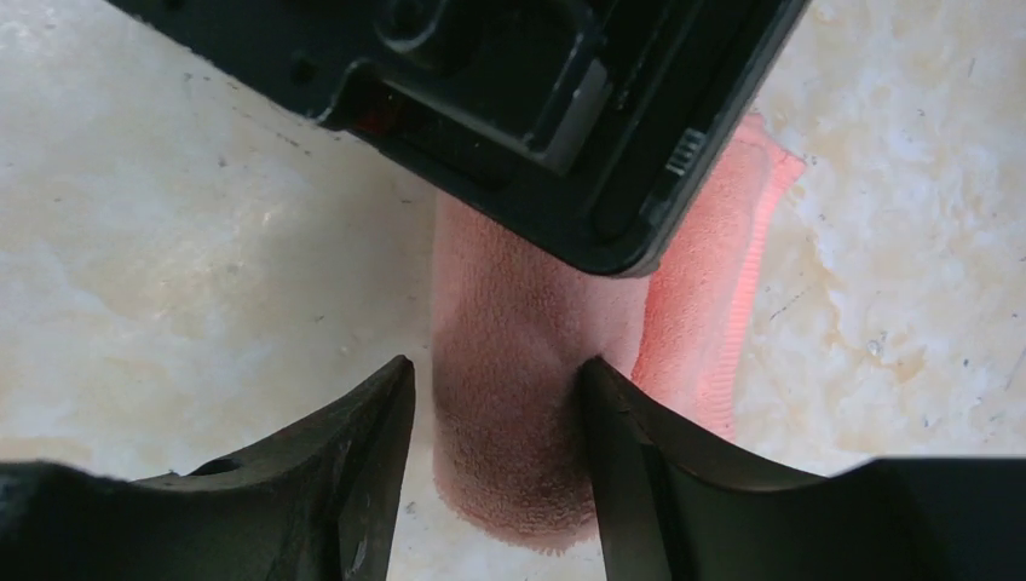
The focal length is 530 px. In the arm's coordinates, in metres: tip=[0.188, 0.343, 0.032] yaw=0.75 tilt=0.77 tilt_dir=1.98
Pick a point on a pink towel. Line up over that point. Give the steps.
Pink towel: at (529, 315)
Where the gripper would land: (499, 366)
Error right in the image ≈ 0.001 m
Error up in the image ≈ 0.018 m
Image right, in the arm's axes = (cos(yaw), sin(yaw)) = (cos(0.75), sin(0.75)) = (0.732, 0.682)
Image up, in the arm's axes = (-sin(yaw), cos(yaw)) = (-0.682, 0.732)
Move = error right × image right + error up × image up = 0.001 × (0.732, 0.682) + 0.018 × (-0.682, 0.732) = (-0.012, 0.014) m
New position = tip + move = (0.188, 0.343) + (-0.012, 0.014) = (0.176, 0.357) m
Length of the move = √((-0.012)² + 0.014²) = 0.018 m
Lined up to begin with (within 0.02 m)? 0.018 < 0.02, so yes
